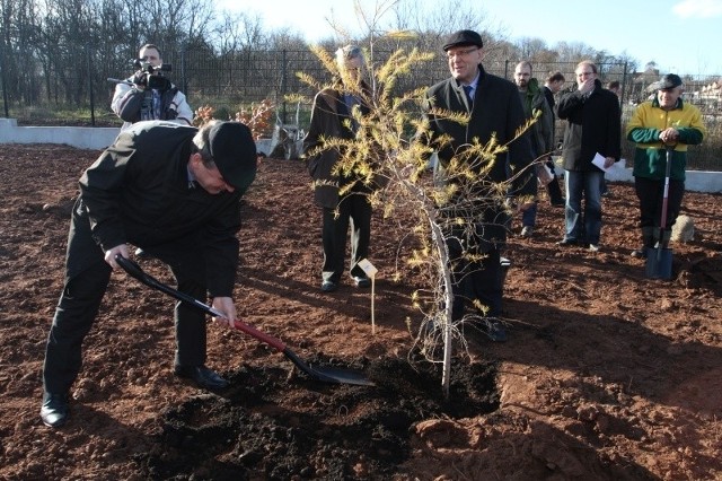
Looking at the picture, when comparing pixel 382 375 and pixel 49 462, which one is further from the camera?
pixel 382 375

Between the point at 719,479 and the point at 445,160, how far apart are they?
7.45 feet

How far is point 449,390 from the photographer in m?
3.68

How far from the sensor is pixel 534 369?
390cm

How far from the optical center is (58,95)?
54.4 feet

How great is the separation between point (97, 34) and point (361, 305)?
762 inches

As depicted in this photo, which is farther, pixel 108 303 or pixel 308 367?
pixel 108 303

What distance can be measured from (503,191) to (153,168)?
1974 millimetres

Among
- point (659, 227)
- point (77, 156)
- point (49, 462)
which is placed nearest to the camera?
point (49, 462)

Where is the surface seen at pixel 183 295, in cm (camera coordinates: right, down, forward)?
(-93, 29, 339)

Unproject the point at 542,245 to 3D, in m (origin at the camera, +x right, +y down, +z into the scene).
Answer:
(1.92, 0.05, 6.86)

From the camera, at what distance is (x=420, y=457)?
10.0 ft

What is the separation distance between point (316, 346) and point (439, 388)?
0.94 m

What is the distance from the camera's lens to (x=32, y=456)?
9.91ft

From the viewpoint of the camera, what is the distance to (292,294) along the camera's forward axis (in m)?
5.26

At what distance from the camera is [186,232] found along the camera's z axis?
3.45 m

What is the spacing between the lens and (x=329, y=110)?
4918 millimetres

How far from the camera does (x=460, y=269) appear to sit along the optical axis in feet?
15.3

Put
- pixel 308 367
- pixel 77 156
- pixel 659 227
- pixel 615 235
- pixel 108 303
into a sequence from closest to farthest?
pixel 308 367
pixel 108 303
pixel 659 227
pixel 615 235
pixel 77 156

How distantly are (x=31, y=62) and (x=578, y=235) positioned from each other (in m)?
15.7

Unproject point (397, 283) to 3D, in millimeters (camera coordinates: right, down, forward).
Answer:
(311, 369, 5488)

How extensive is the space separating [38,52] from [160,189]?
53.7 feet

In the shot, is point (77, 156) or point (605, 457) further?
point (77, 156)
